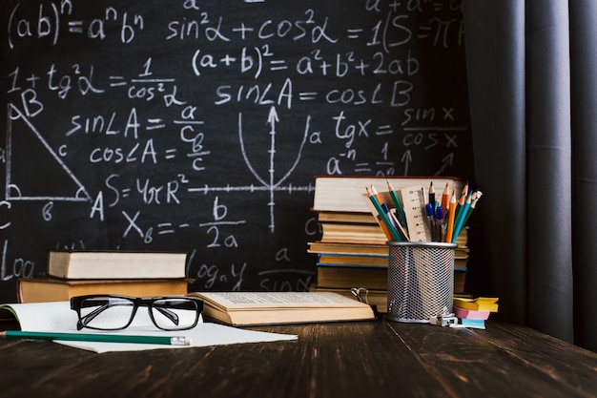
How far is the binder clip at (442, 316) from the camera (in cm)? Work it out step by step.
Edges: (429, 318), (458, 319)
Physical size ≈ 4.9 cm
Size in pixels = √((458 − 429)² + (319 − 318)²) = 29 px
Focal length ≈ 640 px
Distance = focal length × physical size ÷ size in pixels = 640 × 4.9 ÷ 29 = 108.1 cm
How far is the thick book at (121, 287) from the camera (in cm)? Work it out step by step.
Edges: (16, 291), (187, 291)
Physical size ≈ 35.2 cm
Size in pixels = 187 − 16 = 171 px
Distance = focal length × physical size ÷ size in pixels = 640 × 35.2 ÷ 171 = 131.7 cm
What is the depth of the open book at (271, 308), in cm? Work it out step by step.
Edges: (203, 308), (373, 308)
Physical size ≈ 28.3 cm
Size in pixels = 373 − 203 = 170 px
Distance = focal length × physical size ÷ size in pixels = 640 × 28.3 ÷ 170 = 106.5 cm
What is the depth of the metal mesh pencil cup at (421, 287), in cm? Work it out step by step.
Edges: (421, 242), (421, 323)
Physical size ≈ 14.2 cm
Size in pixels = 323 − 242 = 81 px
Distance = focal length × physical size ÷ size in pixels = 640 × 14.2 ÷ 81 = 112.2 cm
